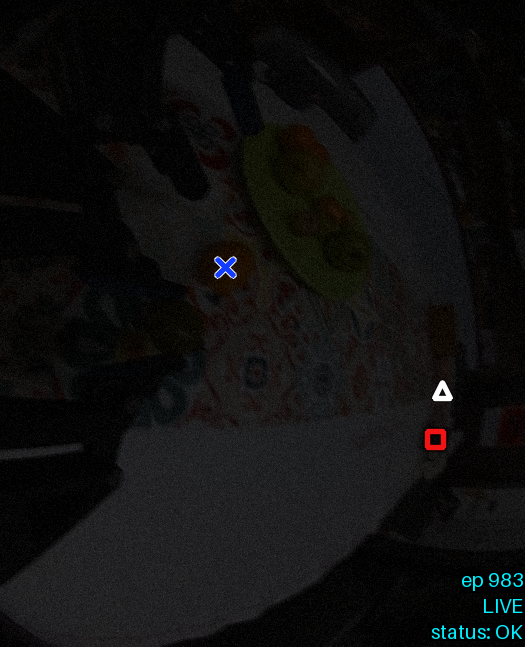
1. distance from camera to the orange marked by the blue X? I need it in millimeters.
151 mm
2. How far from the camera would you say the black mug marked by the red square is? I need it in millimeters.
565 mm
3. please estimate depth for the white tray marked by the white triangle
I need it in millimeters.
639 mm
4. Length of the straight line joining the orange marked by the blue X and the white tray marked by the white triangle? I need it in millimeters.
876 mm
